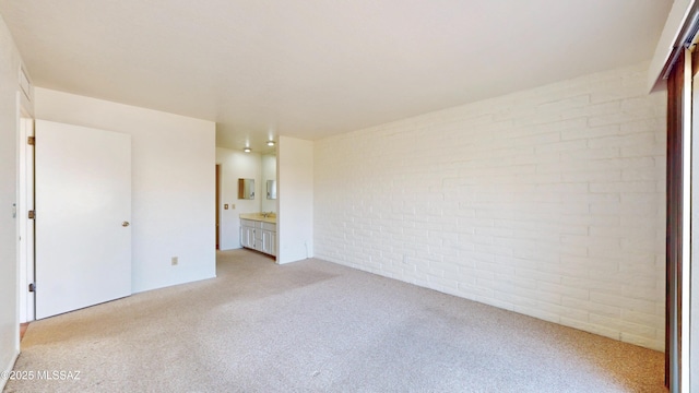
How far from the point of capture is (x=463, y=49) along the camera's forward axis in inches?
88.3

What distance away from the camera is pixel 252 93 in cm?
314

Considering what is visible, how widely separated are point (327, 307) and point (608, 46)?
3540 millimetres

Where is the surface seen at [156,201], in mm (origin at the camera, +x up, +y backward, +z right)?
(-69, -3896, -2700)

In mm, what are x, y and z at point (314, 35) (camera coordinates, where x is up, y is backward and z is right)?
(1179, -2035, -260)

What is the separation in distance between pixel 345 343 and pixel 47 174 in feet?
11.7

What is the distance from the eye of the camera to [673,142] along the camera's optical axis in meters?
1.80

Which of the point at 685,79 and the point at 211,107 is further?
the point at 211,107

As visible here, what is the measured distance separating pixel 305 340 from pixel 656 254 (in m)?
3.12

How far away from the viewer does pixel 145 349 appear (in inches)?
92.2

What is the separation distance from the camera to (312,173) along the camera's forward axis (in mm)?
5840

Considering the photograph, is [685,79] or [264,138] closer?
[685,79]

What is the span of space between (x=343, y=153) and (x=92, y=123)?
353 centimetres

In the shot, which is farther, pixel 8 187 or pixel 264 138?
pixel 264 138

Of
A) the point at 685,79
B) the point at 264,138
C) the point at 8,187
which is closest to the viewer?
the point at 685,79

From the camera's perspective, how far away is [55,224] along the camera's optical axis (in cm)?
298

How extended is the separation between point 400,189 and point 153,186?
354 centimetres

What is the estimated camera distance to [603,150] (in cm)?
259

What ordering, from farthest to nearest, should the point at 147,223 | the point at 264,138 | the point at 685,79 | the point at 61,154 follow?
the point at 264,138 → the point at 147,223 → the point at 61,154 → the point at 685,79

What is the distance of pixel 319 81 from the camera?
9.30ft

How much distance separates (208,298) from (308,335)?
65.8 inches

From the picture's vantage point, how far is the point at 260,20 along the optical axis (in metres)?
1.86

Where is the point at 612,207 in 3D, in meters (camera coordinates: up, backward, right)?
(-0.11, -2.56, 2.42)
